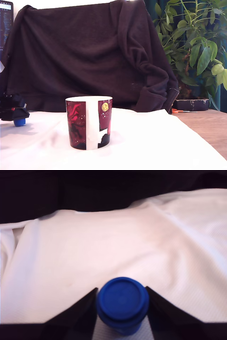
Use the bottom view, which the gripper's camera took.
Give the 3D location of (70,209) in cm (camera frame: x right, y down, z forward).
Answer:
(-6.5, -6.7, 23.7)

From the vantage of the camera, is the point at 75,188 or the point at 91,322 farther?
the point at 75,188

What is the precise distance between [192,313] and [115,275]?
0.069 metres

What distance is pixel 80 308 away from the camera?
0.311 feet

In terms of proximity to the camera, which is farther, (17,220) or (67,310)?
(17,220)

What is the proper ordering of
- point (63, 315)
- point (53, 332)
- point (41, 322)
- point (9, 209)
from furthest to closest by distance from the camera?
1. point (9, 209)
2. point (41, 322)
3. point (63, 315)
4. point (53, 332)

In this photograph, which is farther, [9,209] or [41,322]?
[9,209]

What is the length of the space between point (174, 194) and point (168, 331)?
0.229 meters

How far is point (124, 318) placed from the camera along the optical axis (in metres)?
0.089

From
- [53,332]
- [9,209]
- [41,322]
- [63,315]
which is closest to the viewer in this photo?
[53,332]

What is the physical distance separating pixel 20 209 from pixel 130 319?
7.99 inches

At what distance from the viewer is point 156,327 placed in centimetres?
10.0

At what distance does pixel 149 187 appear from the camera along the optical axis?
0.232 metres

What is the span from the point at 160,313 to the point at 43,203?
0.670 ft

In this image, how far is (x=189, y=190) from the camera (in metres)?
0.258

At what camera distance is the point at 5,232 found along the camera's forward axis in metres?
0.199

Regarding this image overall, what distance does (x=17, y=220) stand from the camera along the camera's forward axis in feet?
0.706

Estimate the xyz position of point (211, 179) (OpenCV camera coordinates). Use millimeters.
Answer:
(158, -123, 263)

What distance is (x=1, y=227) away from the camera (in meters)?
0.202

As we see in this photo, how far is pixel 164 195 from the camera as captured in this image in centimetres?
25.3

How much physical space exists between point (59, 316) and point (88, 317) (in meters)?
0.020

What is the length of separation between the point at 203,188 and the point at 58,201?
23.1cm

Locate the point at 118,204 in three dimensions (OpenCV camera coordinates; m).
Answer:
(0.006, -0.074, 0.236)
